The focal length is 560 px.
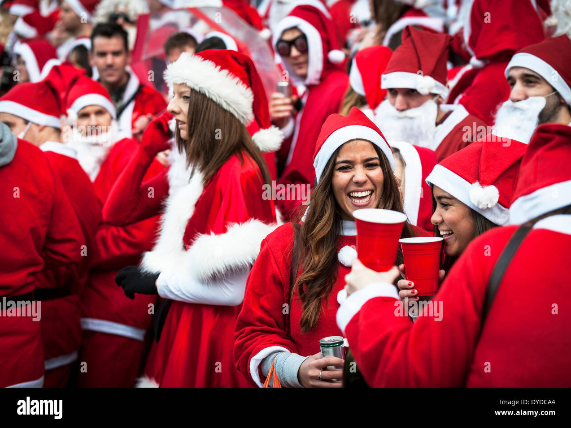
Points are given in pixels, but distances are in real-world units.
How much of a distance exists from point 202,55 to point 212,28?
2534 millimetres

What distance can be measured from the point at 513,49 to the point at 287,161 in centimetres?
243

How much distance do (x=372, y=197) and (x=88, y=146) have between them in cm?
356

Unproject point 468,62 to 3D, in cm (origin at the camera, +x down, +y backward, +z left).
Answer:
(-195, -724, -236)

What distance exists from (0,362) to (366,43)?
17.7 ft

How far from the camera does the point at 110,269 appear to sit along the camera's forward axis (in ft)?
15.9

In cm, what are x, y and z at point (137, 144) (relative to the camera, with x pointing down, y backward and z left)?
(-66, -538, 142)

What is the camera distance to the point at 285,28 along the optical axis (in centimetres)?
647

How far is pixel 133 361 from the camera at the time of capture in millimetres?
4755

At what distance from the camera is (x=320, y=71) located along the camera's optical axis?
6312 mm

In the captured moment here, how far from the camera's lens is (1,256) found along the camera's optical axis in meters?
3.49

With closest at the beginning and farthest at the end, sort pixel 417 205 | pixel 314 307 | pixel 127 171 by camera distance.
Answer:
pixel 314 307 < pixel 417 205 < pixel 127 171

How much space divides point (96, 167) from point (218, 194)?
2356 mm

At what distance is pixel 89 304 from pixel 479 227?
3.36 m

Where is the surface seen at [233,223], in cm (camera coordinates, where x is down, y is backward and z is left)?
(6, -347, 32)

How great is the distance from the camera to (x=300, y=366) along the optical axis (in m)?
2.51

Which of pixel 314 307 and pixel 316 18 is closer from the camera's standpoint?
pixel 314 307

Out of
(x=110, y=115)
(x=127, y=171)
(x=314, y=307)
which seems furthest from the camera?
(x=110, y=115)

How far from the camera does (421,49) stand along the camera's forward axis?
4956mm

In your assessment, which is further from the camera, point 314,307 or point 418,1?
point 418,1

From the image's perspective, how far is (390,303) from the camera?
75.1 inches

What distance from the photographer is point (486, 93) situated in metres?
5.15

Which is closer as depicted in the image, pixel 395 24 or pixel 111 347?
pixel 111 347
